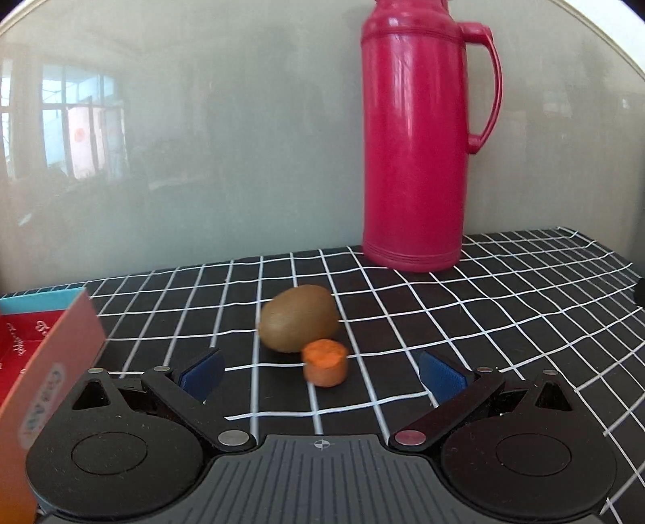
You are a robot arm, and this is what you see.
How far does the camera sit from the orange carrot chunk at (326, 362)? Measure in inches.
about 7.5 in
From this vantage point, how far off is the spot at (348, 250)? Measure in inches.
about 15.9 in
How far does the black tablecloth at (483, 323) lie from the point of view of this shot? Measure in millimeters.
about 248 mm
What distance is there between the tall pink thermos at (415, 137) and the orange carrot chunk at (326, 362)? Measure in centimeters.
about 24.6 cm
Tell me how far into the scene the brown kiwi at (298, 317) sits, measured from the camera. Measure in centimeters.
about 20.9 cm
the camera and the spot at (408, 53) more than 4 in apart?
yes
